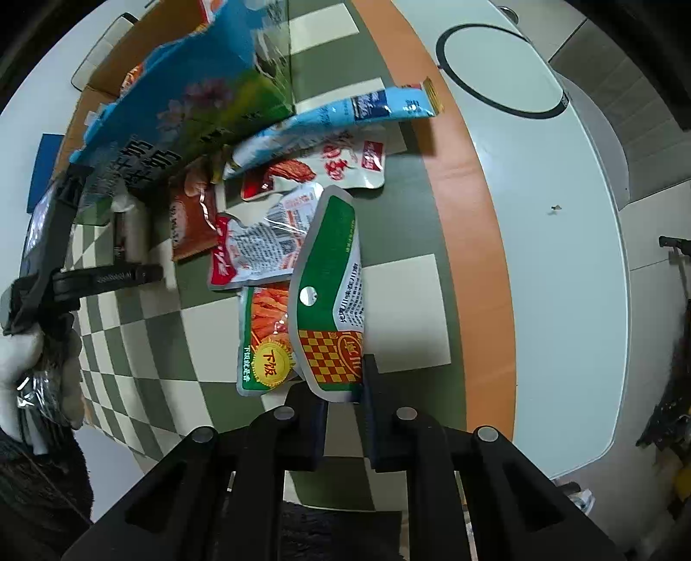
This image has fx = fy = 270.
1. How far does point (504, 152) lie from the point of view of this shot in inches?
around 5.7 in
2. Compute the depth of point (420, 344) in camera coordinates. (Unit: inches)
around 6.6 in
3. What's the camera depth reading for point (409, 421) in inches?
around 2.9 in
